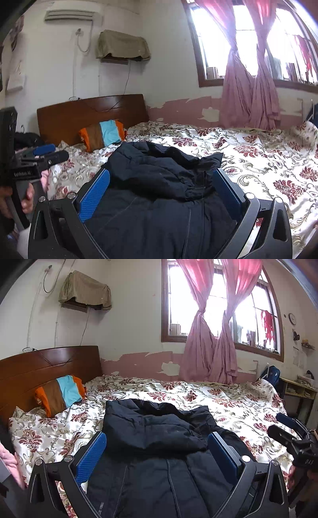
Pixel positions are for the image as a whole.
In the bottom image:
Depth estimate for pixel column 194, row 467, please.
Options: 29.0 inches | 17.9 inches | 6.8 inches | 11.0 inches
11.0 inches
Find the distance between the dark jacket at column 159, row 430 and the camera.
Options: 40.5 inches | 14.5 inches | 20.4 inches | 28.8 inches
14.5 inches
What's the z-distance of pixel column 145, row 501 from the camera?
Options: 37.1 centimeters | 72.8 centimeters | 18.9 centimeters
18.9 centimeters
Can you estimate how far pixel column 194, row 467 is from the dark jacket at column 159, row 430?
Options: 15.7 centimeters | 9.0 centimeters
15.7 centimeters
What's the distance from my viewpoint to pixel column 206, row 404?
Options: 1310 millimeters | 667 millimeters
667 millimeters
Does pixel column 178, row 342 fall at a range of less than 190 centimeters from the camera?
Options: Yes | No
Yes
